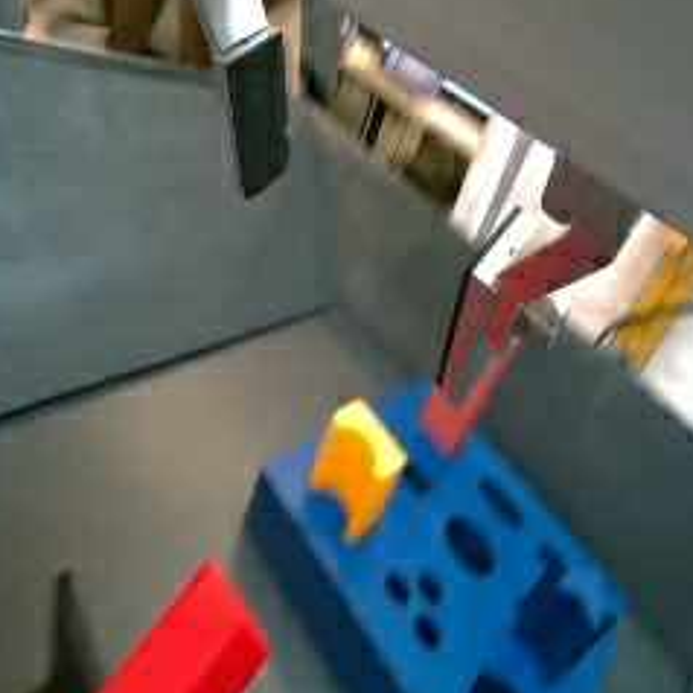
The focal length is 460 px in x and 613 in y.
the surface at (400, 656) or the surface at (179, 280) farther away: surface at (179, 280)
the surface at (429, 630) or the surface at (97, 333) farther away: surface at (97, 333)
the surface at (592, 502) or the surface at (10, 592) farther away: surface at (592, 502)
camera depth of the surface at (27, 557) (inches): 10.5
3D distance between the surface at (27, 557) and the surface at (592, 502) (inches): 19.4
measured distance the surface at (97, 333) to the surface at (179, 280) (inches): 3.5
